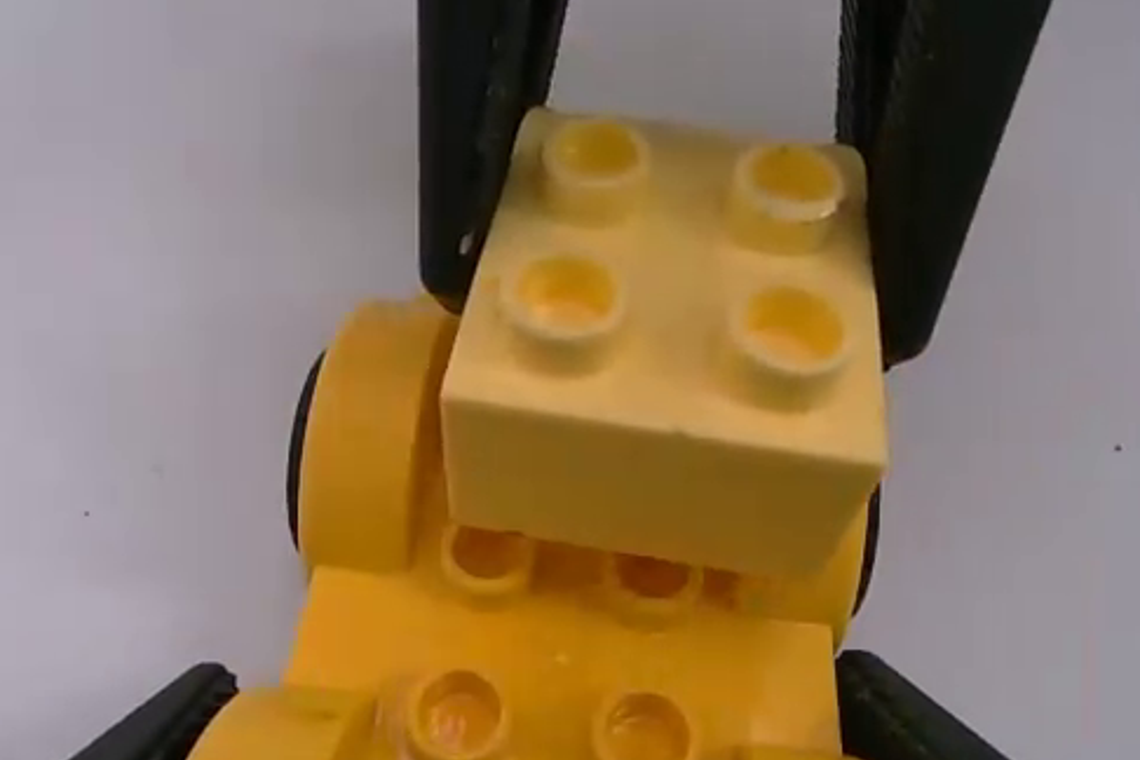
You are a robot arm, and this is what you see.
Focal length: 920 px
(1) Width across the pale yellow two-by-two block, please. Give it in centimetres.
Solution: Around 3.2 centimetres across.
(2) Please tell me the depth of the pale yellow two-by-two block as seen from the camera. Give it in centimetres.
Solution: Maybe 7.6 centimetres.
